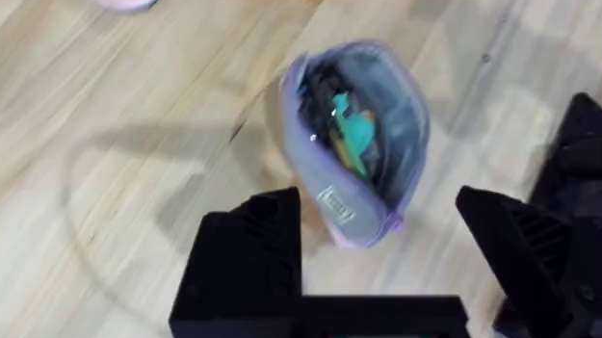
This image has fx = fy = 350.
[INFO] distance the bag at (379, 111) to point (466, 49) (cm): 19.8
[INFO] camera-to-point (207, 42) distance (cm): 37.6
[INFO] the bag at (379, 111) observed depth (cm): 37.5
[INFO] depth reading for point (156, 298) (cm): 34.6
[INFO] nearer the camera, point (466, 49) or point (251, 186): point (251, 186)
[INFO] point (251, 186) ↔ point (156, 298) distance (cm): 14.5
[INFO] Euclidean point (412, 124)–point (142, 103) (cm): 26.9
